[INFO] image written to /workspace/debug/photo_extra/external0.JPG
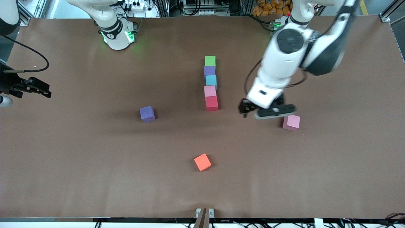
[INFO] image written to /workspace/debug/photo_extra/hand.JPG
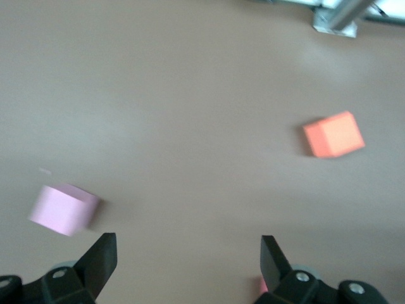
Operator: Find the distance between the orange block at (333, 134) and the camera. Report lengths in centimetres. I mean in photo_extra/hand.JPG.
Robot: The depth is 42.7 cm.
